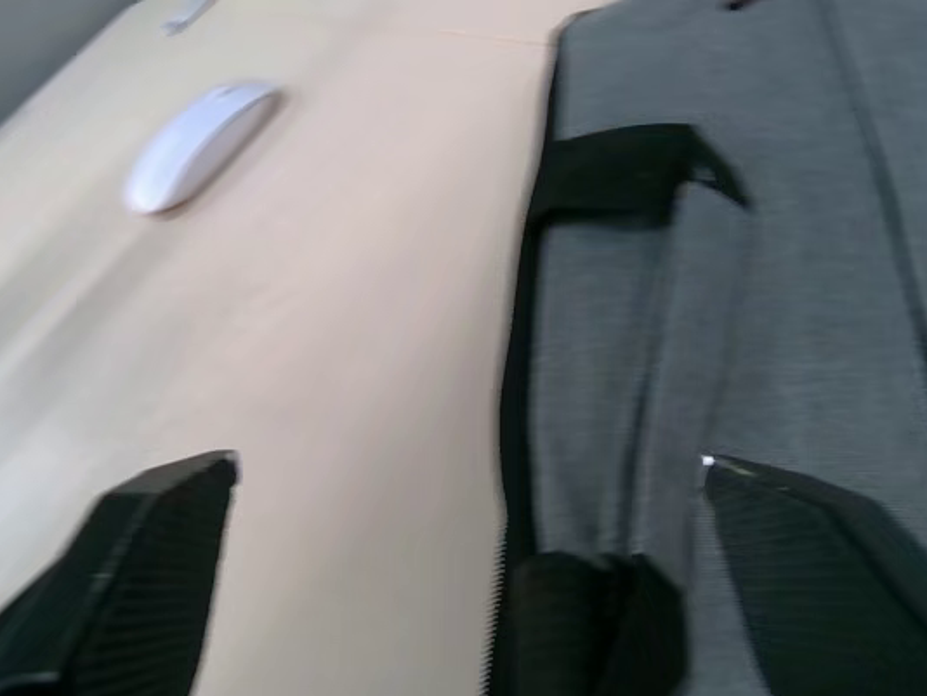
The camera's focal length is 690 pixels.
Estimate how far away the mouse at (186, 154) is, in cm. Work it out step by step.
Physical size ≈ 11.5 cm
Endpoints: (131, 210), (259, 82)
Apparent size = sqrt((259 - 131)^2 + (210 - 82)^2) = 181 px
Distance from the camera = focal length * physical size / apparent size = 690 * 11.5 / 181 = 43.8 cm
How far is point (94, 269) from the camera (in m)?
0.388
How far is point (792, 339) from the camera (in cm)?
15.7
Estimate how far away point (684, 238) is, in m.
0.177
